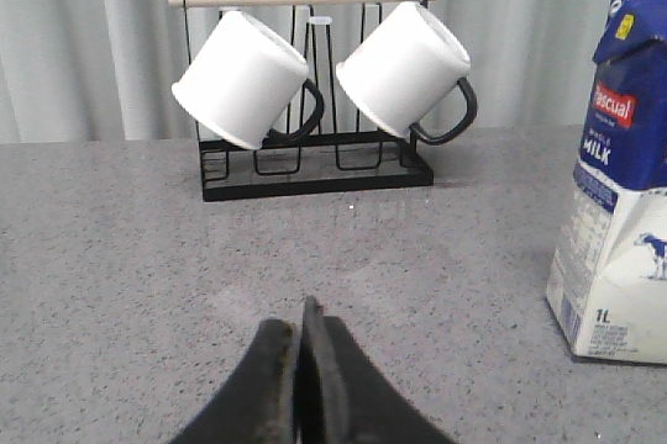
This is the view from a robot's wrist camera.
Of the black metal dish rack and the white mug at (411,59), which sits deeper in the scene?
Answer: I'd go with the black metal dish rack.
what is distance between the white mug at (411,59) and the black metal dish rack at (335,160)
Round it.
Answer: That's roughly 16 centimetres.
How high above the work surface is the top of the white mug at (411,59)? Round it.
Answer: It reaches 16 centimetres.
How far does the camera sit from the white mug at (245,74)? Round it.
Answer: The depth is 49 centimetres.
